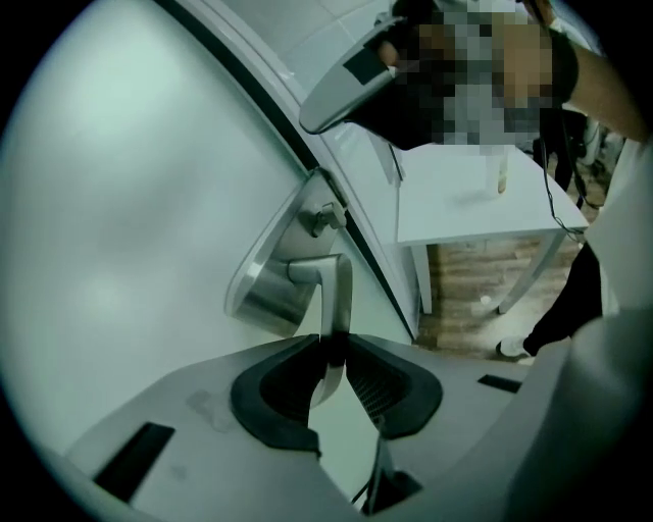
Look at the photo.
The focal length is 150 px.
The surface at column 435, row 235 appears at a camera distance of 0.38 metres.
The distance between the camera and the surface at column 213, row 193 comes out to 0.10 metres.
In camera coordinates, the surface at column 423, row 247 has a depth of 0.45 metres.
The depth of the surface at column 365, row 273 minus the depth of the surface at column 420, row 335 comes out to -0.48 metres.
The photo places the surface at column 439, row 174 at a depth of 0.48 metres.
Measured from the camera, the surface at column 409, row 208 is 0.47 metres away.
